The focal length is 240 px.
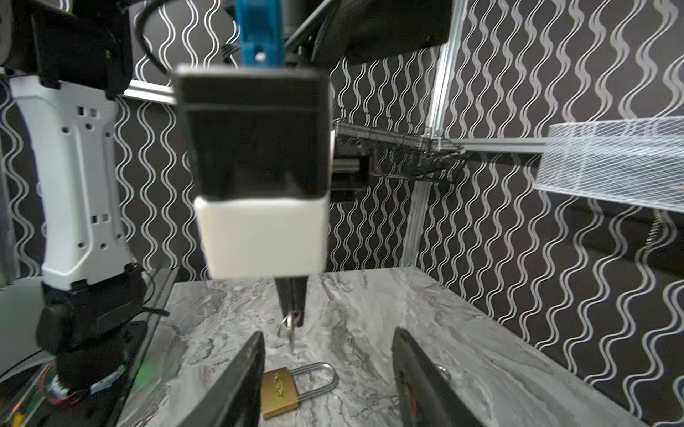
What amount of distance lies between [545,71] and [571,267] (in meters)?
0.409

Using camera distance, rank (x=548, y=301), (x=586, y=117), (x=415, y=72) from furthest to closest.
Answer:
(x=415, y=72)
(x=548, y=301)
(x=586, y=117)

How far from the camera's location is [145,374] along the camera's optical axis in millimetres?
336

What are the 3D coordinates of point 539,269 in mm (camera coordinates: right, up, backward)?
(471, -131, -534)

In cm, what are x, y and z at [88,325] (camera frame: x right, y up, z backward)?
(-26.4, -12.2, -26.1)

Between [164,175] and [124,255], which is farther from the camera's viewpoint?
[164,175]

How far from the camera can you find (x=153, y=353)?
0.370m

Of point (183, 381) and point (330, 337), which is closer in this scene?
point (183, 381)

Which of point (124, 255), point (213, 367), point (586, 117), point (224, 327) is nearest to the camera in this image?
point (124, 255)

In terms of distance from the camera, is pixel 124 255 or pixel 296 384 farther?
pixel 296 384

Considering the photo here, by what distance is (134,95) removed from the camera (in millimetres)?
477

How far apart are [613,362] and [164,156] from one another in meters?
0.962

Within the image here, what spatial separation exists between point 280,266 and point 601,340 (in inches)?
26.59

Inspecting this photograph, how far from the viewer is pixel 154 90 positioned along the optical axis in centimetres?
48.8

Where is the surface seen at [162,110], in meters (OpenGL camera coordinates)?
(-0.364, 0.198, -0.521)

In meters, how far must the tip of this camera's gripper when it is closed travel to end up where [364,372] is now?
0.357

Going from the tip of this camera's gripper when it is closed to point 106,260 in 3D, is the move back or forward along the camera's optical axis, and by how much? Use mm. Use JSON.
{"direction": "forward", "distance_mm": 178}

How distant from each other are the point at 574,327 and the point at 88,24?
0.855 m

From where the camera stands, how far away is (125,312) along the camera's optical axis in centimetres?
29.4

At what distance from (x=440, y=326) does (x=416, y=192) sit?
43.8 centimetres

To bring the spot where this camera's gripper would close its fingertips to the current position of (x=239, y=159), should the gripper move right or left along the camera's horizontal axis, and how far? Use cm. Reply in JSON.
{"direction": "left", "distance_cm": 1.7}

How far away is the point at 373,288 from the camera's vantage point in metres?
0.638

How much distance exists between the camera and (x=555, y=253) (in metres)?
0.510

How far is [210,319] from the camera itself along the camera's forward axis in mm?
454

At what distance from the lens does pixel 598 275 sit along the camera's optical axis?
1.476 ft

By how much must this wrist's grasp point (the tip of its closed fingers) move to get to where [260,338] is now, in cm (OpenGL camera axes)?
(-2.5, 0.4, 0.5)

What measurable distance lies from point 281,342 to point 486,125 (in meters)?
0.713
